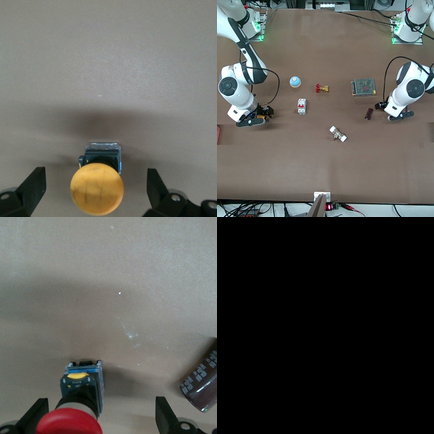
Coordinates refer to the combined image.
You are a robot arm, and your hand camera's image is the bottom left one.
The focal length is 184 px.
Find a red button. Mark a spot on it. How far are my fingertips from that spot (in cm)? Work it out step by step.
Where the fingertips would meet: at (103, 401), depth ~ 16.4 cm
Red button: at (71, 432), depth ~ 9.9 cm
Forward = object depth - fingertip depth = 9.9 - 16.4 = -6.5 cm
Right of the fingertips ~ -1.3 cm
Down from the fingertips ~ -0.8 cm
Total distance = sqrt(forward**2 + right**2 + down**2) = sqrt((-6.5)**2 + (-1.3)**2 + (-0.8)**2) = 6.7 cm
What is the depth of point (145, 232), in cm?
14.2
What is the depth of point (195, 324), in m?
0.162
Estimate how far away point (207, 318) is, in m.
0.161
